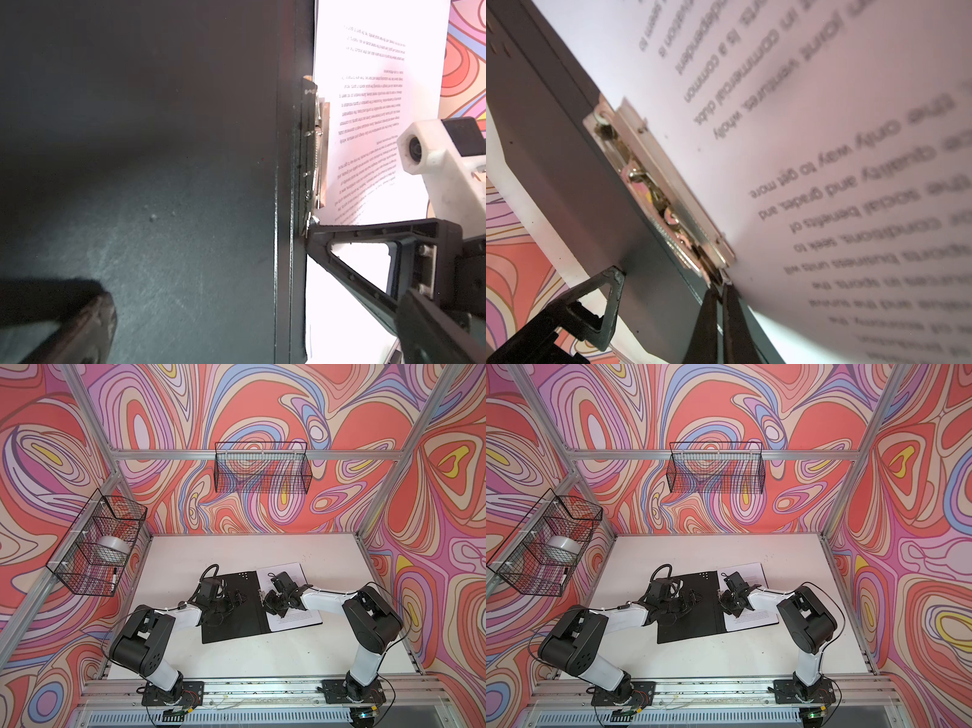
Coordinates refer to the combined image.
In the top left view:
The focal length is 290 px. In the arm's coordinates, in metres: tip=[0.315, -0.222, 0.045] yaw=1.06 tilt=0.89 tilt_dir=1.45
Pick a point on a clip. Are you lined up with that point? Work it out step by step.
Clip: pixel (311, 157)
Going straight down, the gripper lands at: (179, 267)
Offset right in the picture ≈ 0.105 m
Offset up in the picture ≈ 0.028 m
Picture right, in the arm's axes = (cos(yaw), sin(yaw)) = (cos(1.06), sin(1.06)) = (0.489, 0.872)
Picture up, in the arm's axes = (-sin(yaw), cos(yaw)) = (-0.872, 0.489)
Move = offset right · picture right + offset up · picture up = 0.105 · (0.489, 0.872) + 0.028 · (-0.872, 0.489) = (0.027, 0.105) m
New position = tip + move = (0.315, -0.222) + (0.027, 0.105) = (0.342, -0.117) m
Distance to move = √(0.027² + 0.105²) = 0.108 m
Lined up (within 0.02 m)? 0.108 ≥ 0.02, so no
